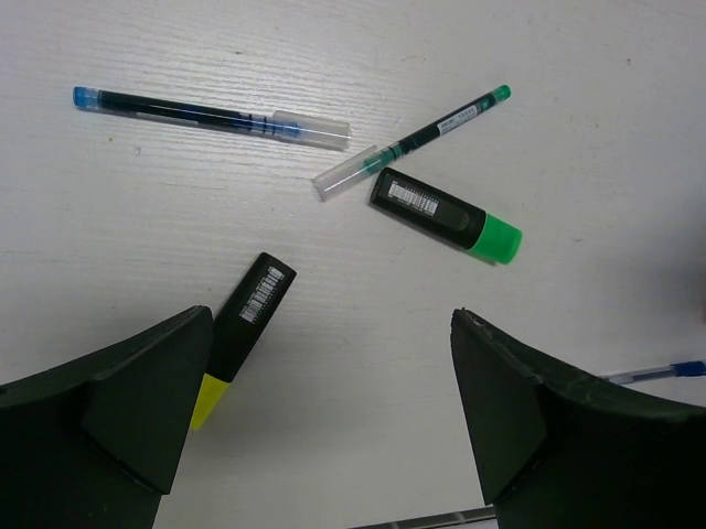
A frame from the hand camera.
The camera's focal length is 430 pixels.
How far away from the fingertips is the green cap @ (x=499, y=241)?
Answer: 6.7 inches
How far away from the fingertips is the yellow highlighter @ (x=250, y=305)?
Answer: 4.0 inches
